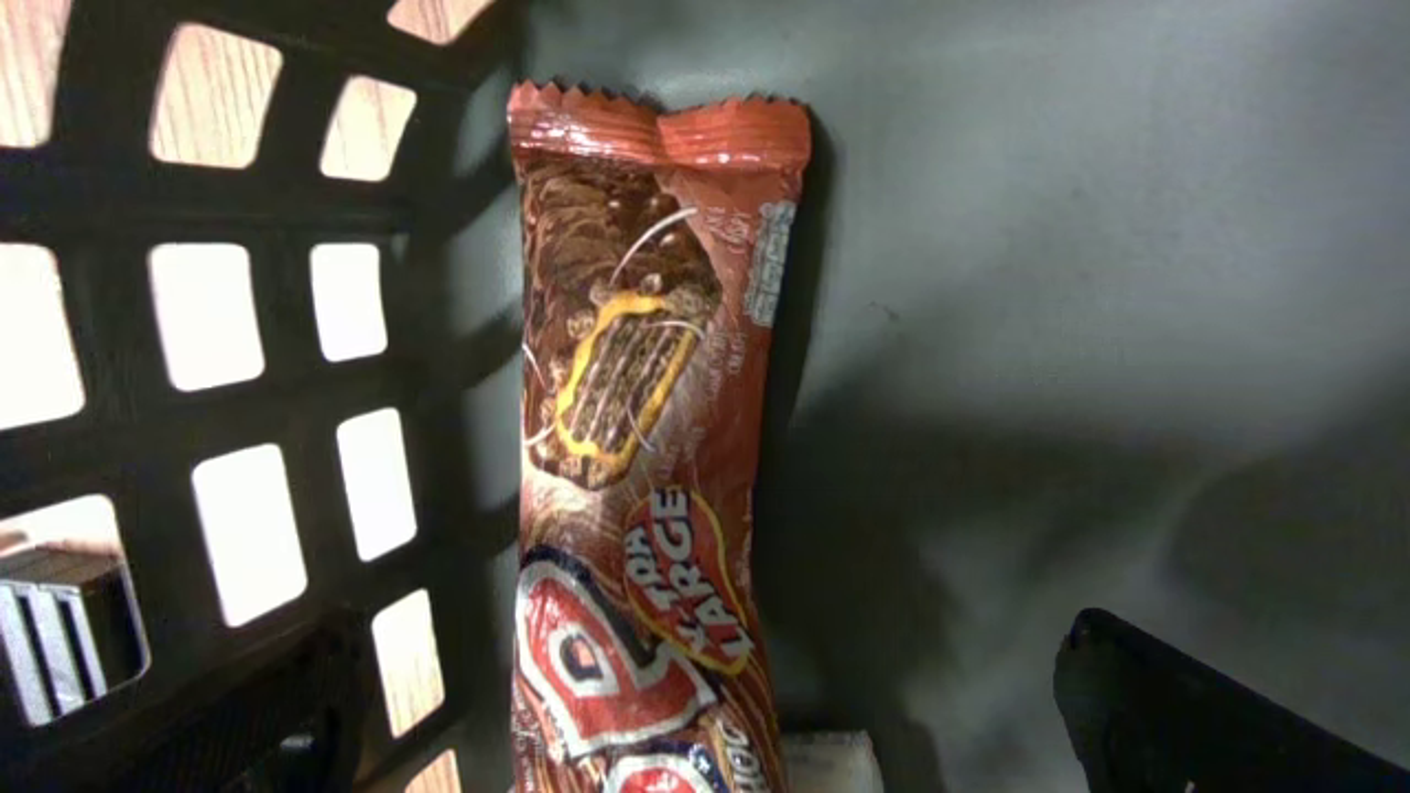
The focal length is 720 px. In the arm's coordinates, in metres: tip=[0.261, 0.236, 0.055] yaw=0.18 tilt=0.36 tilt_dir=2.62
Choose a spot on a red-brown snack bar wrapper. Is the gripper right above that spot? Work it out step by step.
Red-brown snack bar wrapper: pixel (640, 419)
Where the gripper would land: (724, 612)
Error right in the image ≈ -0.013 m
Error up in the image ≈ 0.027 m
Image right, in the arm's axes = (cos(yaw), sin(yaw)) = (cos(0.18), sin(0.18)) = (0.984, 0.179)
Image up, in the arm's axes = (-sin(yaw), cos(yaw)) = (-0.179, 0.984)
Move = error right × image right + error up × image up = -0.013 × (0.984, 0.179) + 0.027 × (-0.179, 0.984) = (-0.018, 0.024) m
Goal = tip + move = (0.261, 0.236) + (-0.018, 0.024) = (0.243, 0.260) m
Distance to move = √((-0.018)² + 0.024²) = 0.030 m
Lined up (within 0.02 m)? 0.030 ≥ 0.02, so no
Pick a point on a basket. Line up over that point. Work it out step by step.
Basket: pixel (267, 331)
Where the gripper would land: (724, 612)
Error right in the image ≈ -0.069 m
Error up in the image ≈ 0.039 m
Image right, in the arm's axes = (cos(yaw), sin(yaw)) = (cos(0.18), sin(0.18)) = (0.984, 0.179)
Image up, in the arm's axes = (-sin(yaw), cos(yaw)) = (-0.179, 0.984)
Move = error right × image right + error up × image up = -0.069 × (0.984, 0.179) + 0.039 × (-0.179, 0.984) = (-0.075, 0.026) m
Goal = tip + move = (0.261, 0.236) + (-0.075, 0.026) = (0.186, 0.262) m
Distance to move = √((-0.075)² + 0.026²) = 0.079 m
Lined up already (within 0.02 m)? 0.079 ≥ 0.02, so no
